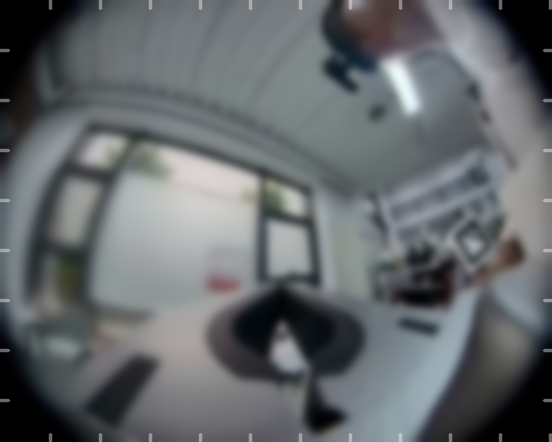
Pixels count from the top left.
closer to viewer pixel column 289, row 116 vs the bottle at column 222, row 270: bottle at column 222, row 270
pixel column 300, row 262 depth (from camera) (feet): 5.5
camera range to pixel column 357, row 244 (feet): 4.6
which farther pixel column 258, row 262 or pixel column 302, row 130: pixel column 302, row 130
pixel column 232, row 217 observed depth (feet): 4.5
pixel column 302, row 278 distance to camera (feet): 5.2
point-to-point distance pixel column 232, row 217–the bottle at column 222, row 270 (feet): 2.8
